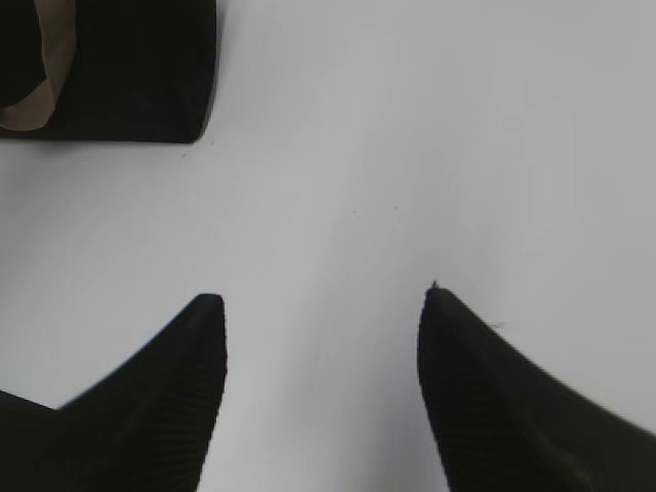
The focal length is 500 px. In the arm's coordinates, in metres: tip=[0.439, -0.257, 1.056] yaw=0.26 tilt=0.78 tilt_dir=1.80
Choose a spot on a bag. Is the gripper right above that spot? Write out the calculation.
Bag: at (37, 28)
Spot straight below the gripper: (307, 387)
Offset right in the picture ≈ -0.184 m
Offset up in the picture ≈ 0.230 m
Picture right, in the arm's axes = (cos(yaw), sin(yaw)) = (cos(0.26), sin(0.26)) = (0.966, 0.257)
Picture up, in the arm's axes = (-sin(yaw), cos(yaw)) = (-0.257, 0.966)
Move = offset right × picture right + offset up × picture up = -0.184 × (0.966, 0.257) + 0.230 × (-0.257, 0.966) = (-0.237, 0.175) m
Target = tip + move = (0.439, -0.257) + (-0.237, 0.175) = (0.202, -0.082) m
Length of the move = √((-0.237)² + 0.175²) = 0.295 m
Lined up (within 0.02 m)? 0.295 ≥ 0.02, so no
